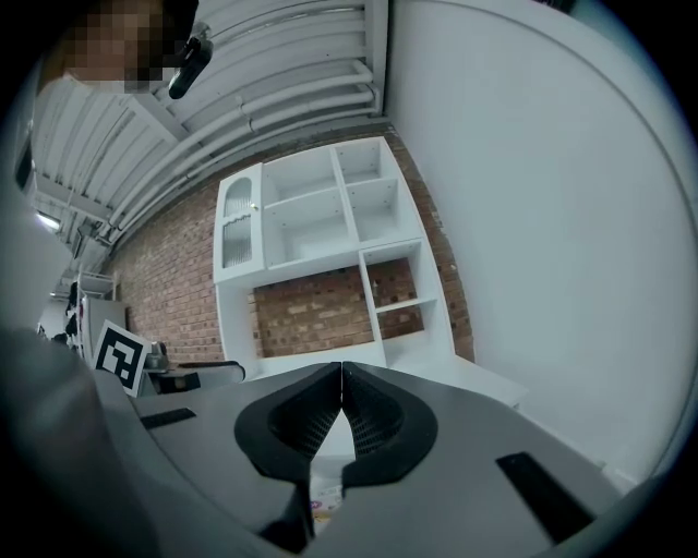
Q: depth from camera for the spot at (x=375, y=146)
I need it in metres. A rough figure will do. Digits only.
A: 0.80
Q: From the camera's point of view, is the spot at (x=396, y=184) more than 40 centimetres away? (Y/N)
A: Y.
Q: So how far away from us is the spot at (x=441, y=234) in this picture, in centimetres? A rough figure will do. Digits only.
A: 98
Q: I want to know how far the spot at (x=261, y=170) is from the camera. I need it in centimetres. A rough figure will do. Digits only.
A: 75
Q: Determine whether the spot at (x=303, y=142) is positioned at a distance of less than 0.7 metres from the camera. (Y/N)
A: N.
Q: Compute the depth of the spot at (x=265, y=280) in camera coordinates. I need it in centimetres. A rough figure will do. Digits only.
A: 82
